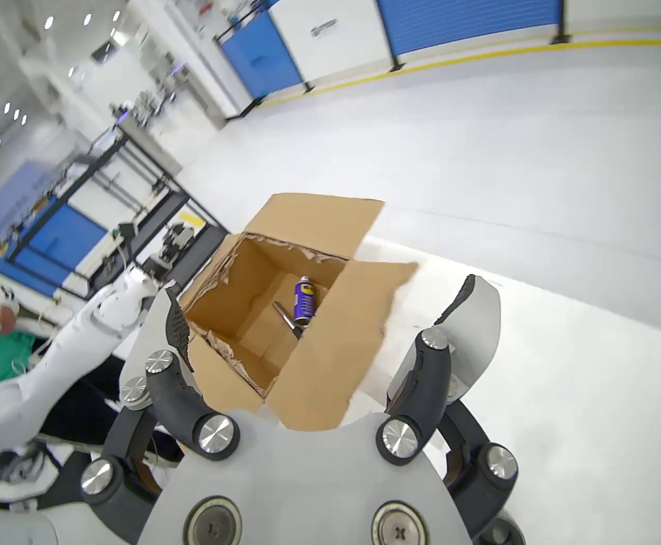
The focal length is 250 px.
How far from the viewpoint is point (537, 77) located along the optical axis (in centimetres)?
165.4

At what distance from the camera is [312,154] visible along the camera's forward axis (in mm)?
2388

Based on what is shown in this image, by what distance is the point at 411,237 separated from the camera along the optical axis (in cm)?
139.3

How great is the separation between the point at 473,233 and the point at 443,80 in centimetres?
179.7

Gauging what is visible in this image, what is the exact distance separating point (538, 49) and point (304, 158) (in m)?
2.174

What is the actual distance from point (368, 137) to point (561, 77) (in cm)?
142.2

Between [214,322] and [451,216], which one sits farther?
[451,216]

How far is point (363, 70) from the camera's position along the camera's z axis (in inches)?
114.22

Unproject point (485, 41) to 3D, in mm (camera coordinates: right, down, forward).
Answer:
(1389, -2054, 2034)

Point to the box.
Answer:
(332, 362)

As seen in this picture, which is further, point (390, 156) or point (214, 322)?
point (390, 156)

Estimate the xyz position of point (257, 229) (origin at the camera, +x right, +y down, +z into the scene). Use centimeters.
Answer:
(-16.3, -9.2, 53.7)

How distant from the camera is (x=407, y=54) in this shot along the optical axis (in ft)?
8.152

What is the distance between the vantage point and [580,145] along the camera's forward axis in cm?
124.6

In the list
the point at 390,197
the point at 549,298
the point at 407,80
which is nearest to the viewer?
the point at 549,298

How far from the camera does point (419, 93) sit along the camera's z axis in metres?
2.180

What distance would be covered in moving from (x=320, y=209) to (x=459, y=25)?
283.0cm

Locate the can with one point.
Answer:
[304, 299]

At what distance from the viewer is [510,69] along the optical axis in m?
1.827
